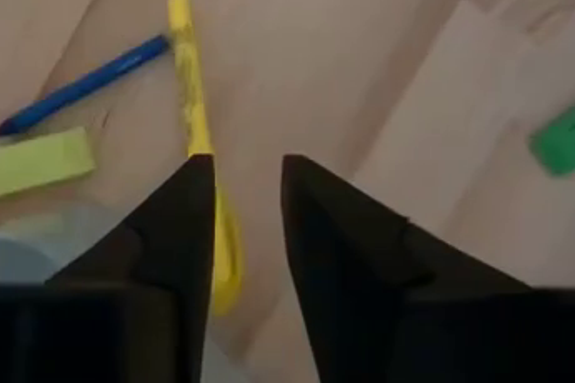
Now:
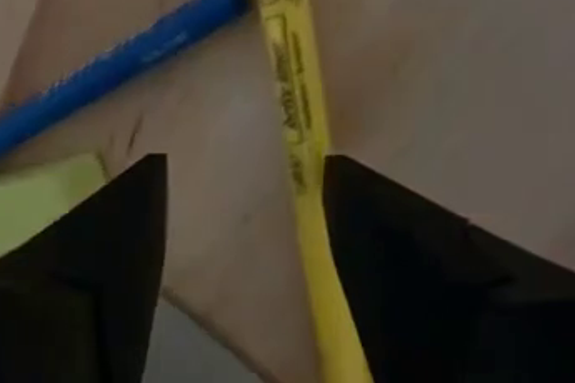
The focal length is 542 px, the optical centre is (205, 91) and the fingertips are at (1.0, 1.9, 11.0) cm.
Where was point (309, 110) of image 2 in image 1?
[195, 98]
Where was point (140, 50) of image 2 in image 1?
[117, 65]
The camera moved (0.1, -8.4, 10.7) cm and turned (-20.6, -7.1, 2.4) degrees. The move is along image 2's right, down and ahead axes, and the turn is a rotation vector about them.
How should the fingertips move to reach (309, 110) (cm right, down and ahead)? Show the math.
Match in image 1: (195, 98)
Lens distortion: small
With the camera's turn undone = (195, 98) rotated by (20.6, 7.1, -2.4) degrees = (261, -107)
Parallax in y = -107 - 110 = -217 px
Pixels from centre = -107 - 91 = -198 px
Depth = (focal length × move down - pixels from centre × move ahead) / parallax = (542 × (-8.4) - (-198) × 10.7) / (-217) = (-4552.8 - (-2118.6)) / (-217) = -2434.2 / (-217) = 11.2 cm
Right of the camera = (x - centre x) × depth / focal length = (309 - 205) × 11.2 / 542 = 2.1 cm
Down from the camera = (y - centre y) × depth / focal length = (110 - 91) × 11.2 / 542 = 0.4 cm
From the fingertips = (right, down, depth) - fingertips = (2.1, 0.4, 11.2) - (1.0, 1.9, 11.0) = (1.1, -1.5, 0.2) cm
Between the fingers? maybe
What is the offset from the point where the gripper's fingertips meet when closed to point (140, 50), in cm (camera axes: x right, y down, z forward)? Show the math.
Match in image 1: (117, 65)
Lens distortion: small
With the camera's turn undone = (117, 65) rotated by (20.6, 7.1, -2.4) degrees = (176, -139)
Parallax in y = -139 - 50 = -189 px
Pixels from centre = -139 - 91 = -230 px
Depth = (focal length × move down - pixels from centre × move ahead) / parallax = (542 × (-8.4) - (-230) × 10.7) / (-189) = (-4552.8 - (-2461)) / (-189) = -2091.8 / (-189) = 11.1 cm
Right of the camera = (x - centre x) × depth / focal length = (140 - 205) × 11.1 / 542 = -1.3 cm
Down from the camera = (y - centre y) × depth / focal length = (50 - 91) × 11.1 / 542 = -0.8 cm
From the fingertips = (right, down, depth) - fingertips = (-1.3, -0.8, 11.1) - (1.0, 1.9, 11.0) = (-2.3, -2.7, 0.1) cm
Between the fingers? no
